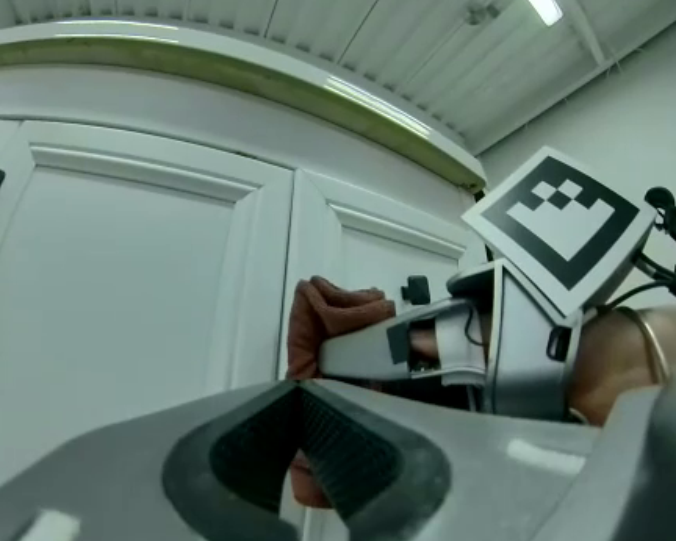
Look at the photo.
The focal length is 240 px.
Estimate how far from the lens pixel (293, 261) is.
197 mm

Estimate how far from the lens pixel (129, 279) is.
130 mm

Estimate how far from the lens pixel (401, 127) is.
290 mm

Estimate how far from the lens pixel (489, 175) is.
2525 mm

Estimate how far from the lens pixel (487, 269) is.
95 mm

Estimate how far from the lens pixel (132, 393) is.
115 mm

